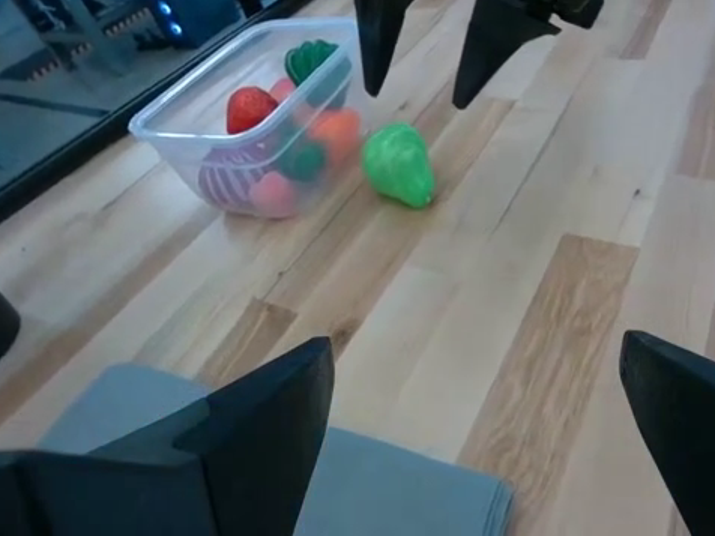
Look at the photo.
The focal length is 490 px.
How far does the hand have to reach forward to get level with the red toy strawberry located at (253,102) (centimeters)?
about 30.8 cm
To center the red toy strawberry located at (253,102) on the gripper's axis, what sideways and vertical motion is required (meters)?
left by 0.151 m and up by 0.050 m
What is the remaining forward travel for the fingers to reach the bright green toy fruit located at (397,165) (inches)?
about 9.7 in
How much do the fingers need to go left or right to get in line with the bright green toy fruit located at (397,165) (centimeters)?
left by 3.4 cm
